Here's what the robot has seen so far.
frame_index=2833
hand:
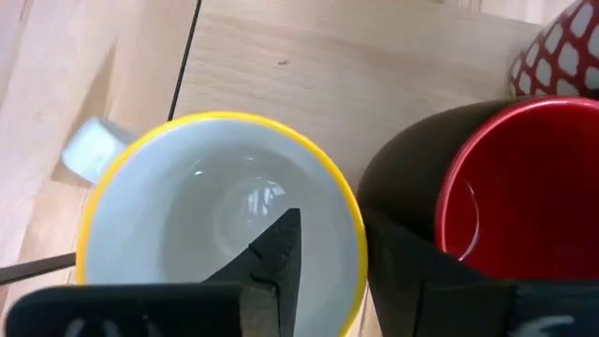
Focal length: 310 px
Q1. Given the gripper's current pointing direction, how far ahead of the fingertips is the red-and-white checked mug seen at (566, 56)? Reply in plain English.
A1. Around 7.5 cm forward.

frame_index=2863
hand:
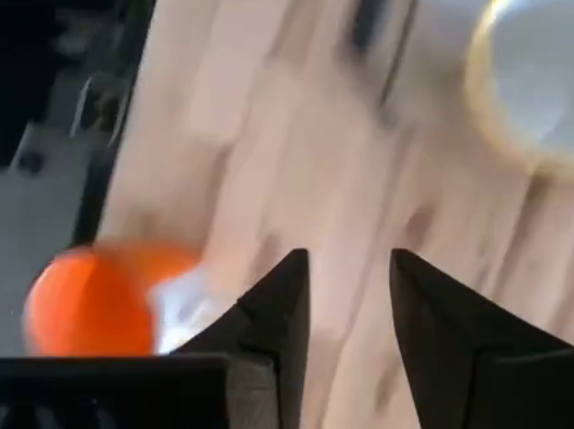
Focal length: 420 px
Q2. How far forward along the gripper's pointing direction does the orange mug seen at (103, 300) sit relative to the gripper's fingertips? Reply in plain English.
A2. 12.6 cm in the pointing direction.

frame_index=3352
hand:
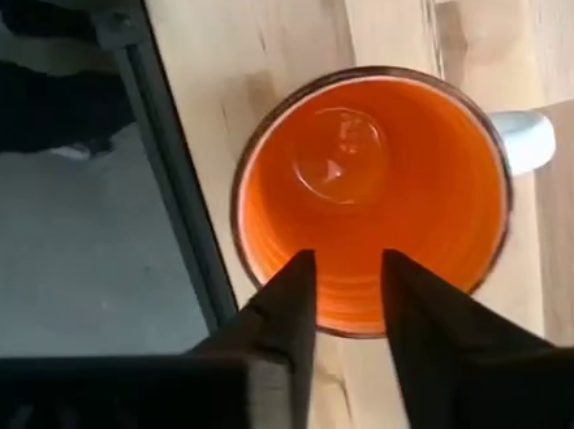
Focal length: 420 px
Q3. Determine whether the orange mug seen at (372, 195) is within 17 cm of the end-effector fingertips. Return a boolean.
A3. true

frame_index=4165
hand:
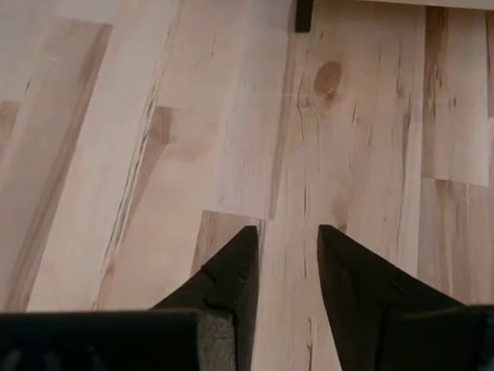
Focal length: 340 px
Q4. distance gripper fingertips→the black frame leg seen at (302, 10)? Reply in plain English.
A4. roughly 19.0 cm

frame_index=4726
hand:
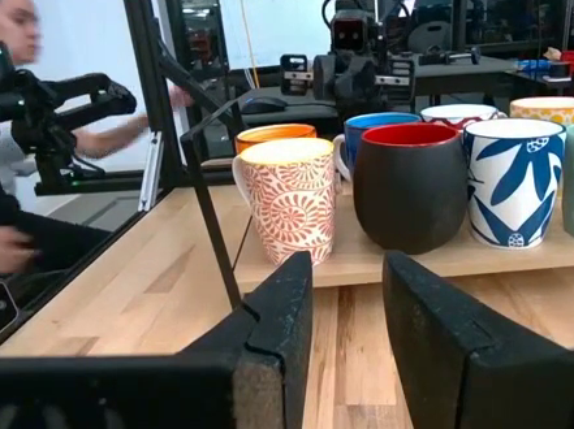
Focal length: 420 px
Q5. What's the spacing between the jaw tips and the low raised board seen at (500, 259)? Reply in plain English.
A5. Something like 31.1 cm.

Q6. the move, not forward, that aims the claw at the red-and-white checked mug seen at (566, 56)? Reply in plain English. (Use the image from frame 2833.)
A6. Go 12.8 cm to the right and 5.6 cm up.

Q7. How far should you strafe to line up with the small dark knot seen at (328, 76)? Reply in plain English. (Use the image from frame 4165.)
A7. 3.7 cm to the right, roughly.

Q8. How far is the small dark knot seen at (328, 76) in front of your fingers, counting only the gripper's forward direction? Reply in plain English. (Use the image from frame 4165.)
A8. 14.9 cm forward.

